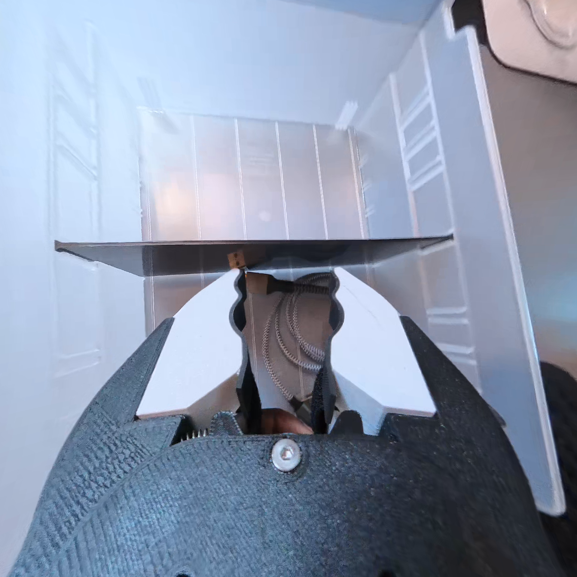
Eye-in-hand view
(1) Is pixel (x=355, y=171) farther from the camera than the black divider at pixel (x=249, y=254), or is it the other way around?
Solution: pixel (x=355, y=171)
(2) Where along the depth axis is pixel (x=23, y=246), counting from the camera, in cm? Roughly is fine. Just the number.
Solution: 9
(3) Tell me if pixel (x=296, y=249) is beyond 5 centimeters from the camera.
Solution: Yes
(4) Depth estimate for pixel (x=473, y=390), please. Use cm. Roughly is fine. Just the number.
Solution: 7
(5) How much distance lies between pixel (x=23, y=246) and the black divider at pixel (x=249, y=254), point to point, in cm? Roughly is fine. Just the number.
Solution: 9
